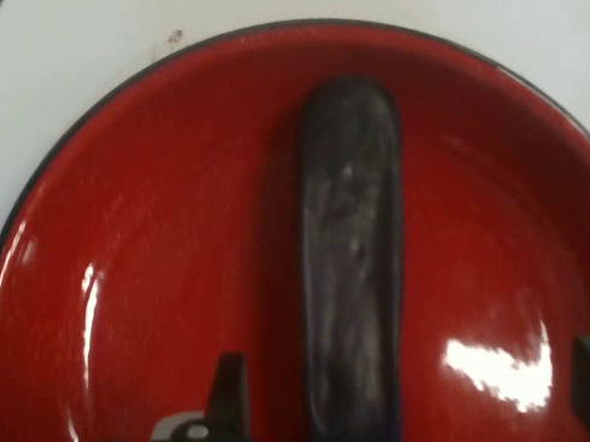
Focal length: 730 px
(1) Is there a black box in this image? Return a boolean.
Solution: false
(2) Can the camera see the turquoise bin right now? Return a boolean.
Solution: false
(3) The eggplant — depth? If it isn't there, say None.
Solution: 25 centimetres
